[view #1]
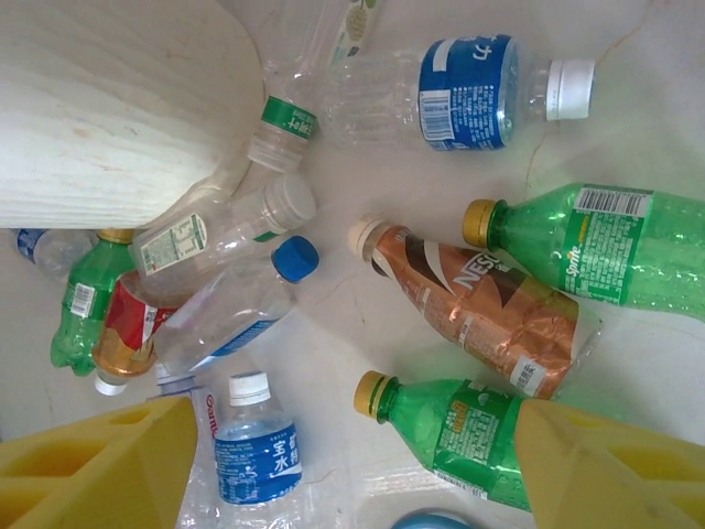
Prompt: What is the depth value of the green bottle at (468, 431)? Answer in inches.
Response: 9.3 in

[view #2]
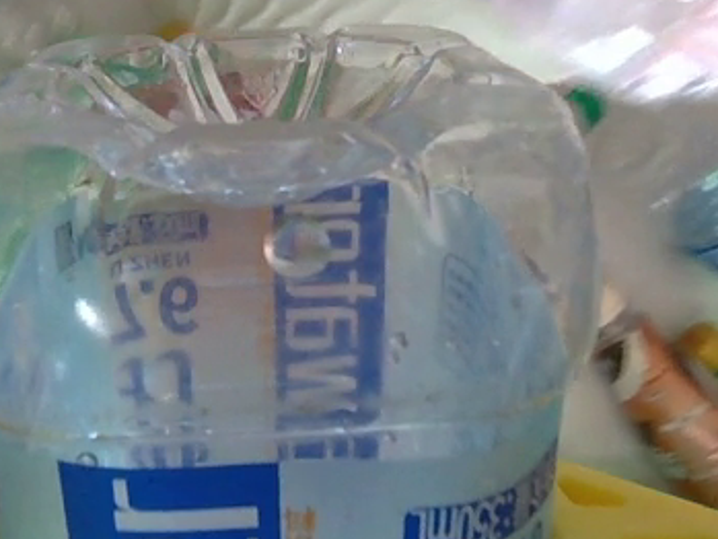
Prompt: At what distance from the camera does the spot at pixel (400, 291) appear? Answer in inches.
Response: 2.5 in

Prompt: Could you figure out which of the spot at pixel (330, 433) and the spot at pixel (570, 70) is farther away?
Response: The spot at pixel (570, 70)

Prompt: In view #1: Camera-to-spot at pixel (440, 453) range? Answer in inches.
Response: 9.5 in

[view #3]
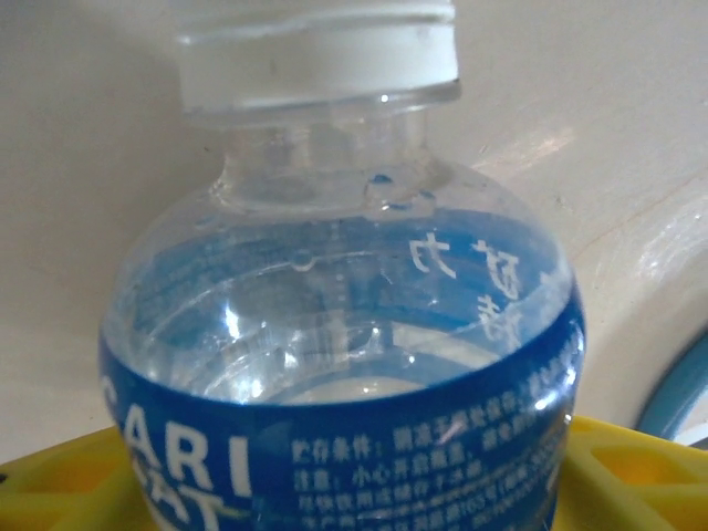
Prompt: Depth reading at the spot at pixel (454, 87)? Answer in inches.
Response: 3.4 in

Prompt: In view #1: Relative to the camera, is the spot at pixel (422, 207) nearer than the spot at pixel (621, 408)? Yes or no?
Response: No

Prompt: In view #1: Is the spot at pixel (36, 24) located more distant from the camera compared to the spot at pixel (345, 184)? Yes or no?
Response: No

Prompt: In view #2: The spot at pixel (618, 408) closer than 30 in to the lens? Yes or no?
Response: Yes

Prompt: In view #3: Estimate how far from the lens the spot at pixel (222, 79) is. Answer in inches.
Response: 3.1 in

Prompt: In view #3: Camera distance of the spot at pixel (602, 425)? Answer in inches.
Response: 3.0 in

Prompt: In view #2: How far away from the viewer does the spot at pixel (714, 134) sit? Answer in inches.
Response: 21.6 in

